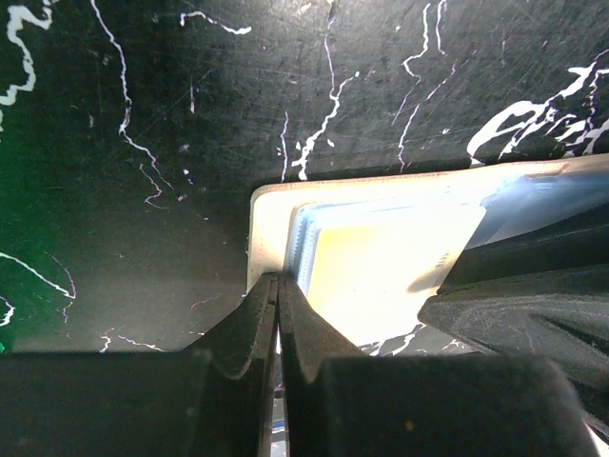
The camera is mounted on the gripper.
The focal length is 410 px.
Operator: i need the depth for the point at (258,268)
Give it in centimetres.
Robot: 13.5
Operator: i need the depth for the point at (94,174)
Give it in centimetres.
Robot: 9.3
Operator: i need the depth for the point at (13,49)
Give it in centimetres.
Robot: 6.8
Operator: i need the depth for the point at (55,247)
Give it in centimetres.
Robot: 10.8
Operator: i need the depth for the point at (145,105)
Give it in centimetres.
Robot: 8.3
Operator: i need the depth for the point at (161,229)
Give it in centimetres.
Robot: 11.5
